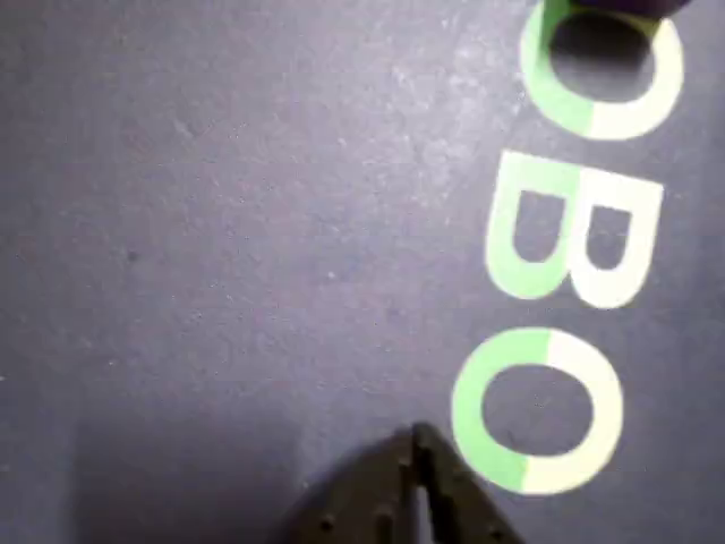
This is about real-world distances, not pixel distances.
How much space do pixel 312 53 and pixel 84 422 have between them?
10.8 centimetres

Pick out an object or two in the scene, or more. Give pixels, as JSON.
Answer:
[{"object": "purple cube", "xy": [624, 6]}]

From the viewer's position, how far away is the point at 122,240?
0.097m

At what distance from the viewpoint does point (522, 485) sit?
10.7 centimetres

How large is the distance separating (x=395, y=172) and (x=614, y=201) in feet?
0.202

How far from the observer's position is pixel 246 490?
99 mm

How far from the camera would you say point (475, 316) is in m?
0.105

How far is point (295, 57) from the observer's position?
0.101 m

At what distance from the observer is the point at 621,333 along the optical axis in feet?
0.359

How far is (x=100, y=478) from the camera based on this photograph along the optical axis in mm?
96

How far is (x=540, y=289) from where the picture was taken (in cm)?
10.7

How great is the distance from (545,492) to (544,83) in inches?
4.41

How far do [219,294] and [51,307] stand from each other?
0.040m

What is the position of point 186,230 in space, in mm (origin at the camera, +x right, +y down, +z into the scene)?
(-43, -12, 98)

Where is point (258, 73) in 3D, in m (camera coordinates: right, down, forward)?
(-0.026, -0.052, 0.100)
